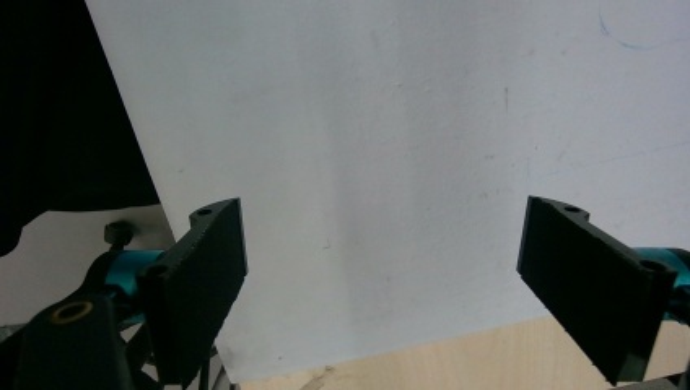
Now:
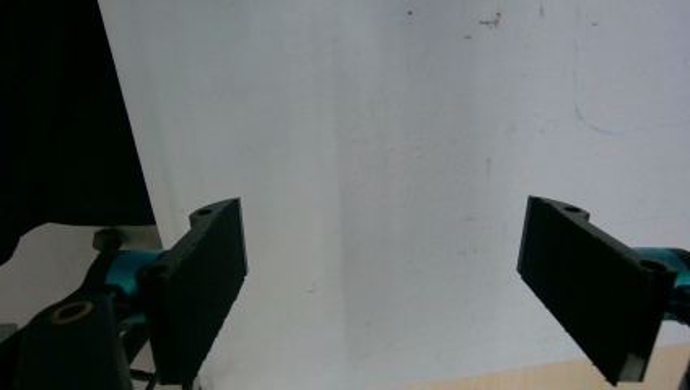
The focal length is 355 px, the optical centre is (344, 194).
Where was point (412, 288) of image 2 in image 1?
[433, 237]
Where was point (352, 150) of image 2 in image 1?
[357, 90]
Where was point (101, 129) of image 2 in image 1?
[92, 105]
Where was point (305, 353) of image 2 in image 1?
[325, 314]
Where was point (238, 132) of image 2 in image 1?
[232, 80]
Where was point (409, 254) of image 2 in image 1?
[427, 200]
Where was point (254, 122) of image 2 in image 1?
[249, 67]
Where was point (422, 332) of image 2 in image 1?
[446, 283]
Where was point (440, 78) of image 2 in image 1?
[447, 0]
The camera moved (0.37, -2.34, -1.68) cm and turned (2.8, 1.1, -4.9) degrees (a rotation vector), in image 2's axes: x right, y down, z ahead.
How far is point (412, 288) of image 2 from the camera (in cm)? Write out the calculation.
Same point in image 1: (433, 237)
Lens distortion: small
Corrected for the turn = (433, 237) rotated by (-2.8, -1.1, 4.9) degrees = (422, 262)
Parallax in y = 262 - 288 = -26 px
Pixels from centre = 262 - 194 = 68 px
Depth = (focal length * move down - pixels from centre * move ahead) / parallax = (355 * (-2.34) - 68 * (-1.68)) / (-26) = (-830.7 - (-114.24)) / (-26) = -716.46 / (-26) = 27.6 cm
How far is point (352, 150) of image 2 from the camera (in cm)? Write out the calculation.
Same point in image 1: (357, 90)
Lens distortion: small
Corrected for the turn = (357, 90) rotated by (-2.8, -1.1, 4.9) degrees = (358, 110)
Parallax in y = 110 - 150 = -40 px
Pixels from centre = 110 - 194 = -84 px
Depth = (focal length * move down - pixels from centre * move ahead) / parallax = (355 * (-2.34) - (-84) * (-1.68)) / (-40) = (-830.7 - 141.12) / (-40) = -971.82 / (-40) = 24.3 cm
